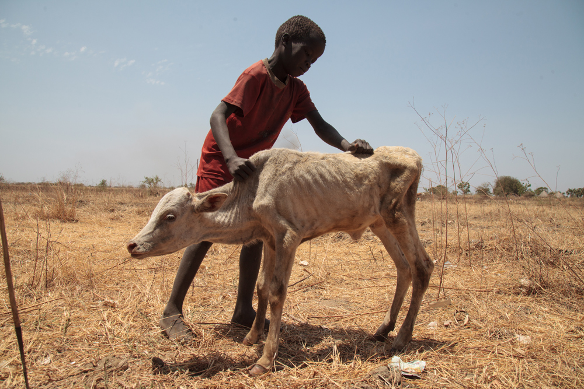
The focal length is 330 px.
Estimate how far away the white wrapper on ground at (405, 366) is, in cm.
243.8
